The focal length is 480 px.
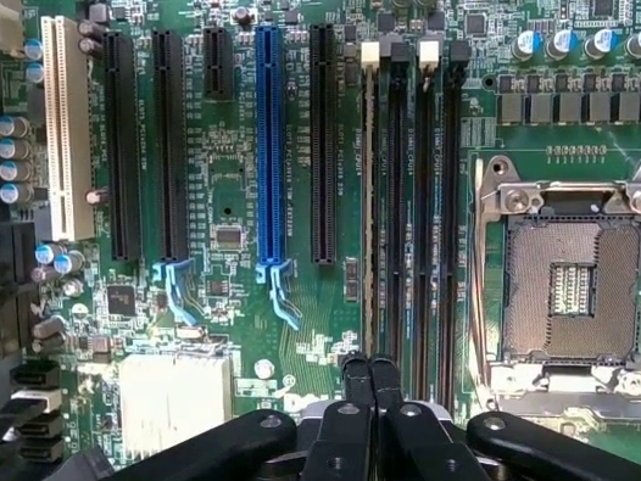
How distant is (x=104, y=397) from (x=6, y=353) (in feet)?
0.143

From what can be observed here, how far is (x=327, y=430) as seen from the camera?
98 millimetres

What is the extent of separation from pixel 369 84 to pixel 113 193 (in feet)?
0.357

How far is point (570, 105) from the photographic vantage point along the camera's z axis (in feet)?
0.564

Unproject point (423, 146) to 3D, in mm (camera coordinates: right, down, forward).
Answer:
(39, -36, 182)

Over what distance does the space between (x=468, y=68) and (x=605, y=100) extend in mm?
50

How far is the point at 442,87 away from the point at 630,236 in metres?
0.091

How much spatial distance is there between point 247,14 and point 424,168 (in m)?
0.091

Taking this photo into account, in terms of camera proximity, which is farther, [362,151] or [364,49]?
[362,151]

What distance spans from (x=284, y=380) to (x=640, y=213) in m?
0.153

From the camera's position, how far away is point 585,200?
180 millimetres

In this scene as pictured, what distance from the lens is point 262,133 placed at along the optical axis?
0.184 metres

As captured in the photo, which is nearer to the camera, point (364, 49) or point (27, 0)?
point (364, 49)

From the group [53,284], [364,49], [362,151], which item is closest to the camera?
[364,49]

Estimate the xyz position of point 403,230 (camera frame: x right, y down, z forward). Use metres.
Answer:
(0.033, -0.004, 0.187)

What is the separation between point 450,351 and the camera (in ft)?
0.623

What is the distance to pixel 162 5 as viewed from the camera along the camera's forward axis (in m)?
0.189

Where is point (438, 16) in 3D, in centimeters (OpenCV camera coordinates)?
(4.5, -8.5, 17.8)

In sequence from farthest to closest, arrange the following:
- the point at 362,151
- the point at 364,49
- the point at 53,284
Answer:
the point at 53,284, the point at 362,151, the point at 364,49

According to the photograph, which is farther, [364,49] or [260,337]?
[260,337]

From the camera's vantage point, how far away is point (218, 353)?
7.97 inches

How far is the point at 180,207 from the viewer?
0.195 metres

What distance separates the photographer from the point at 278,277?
0.595 ft
